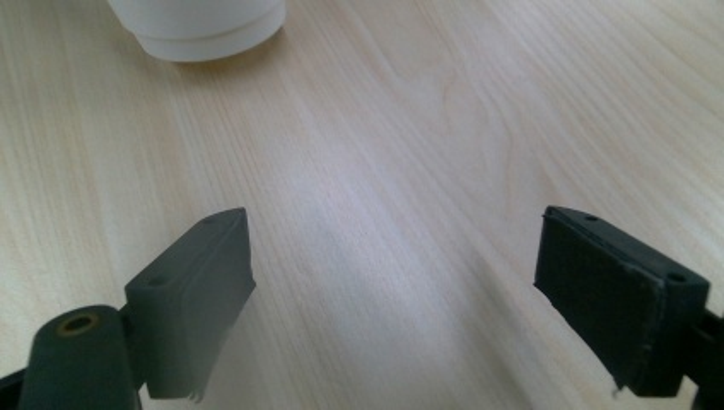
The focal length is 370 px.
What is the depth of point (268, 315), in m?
0.12
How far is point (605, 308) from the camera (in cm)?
7.3
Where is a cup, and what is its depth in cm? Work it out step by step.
Pixel: (186, 29)
Edges: (130, 30), (275, 30)
Span in the image = 275 - 130 = 145 px
Physical span ≈ 5.2 cm
Distance from the camera = focal length * physical span / span in the image = 370 * 5.2 / 145 = 13.3 cm
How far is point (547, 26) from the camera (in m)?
0.18
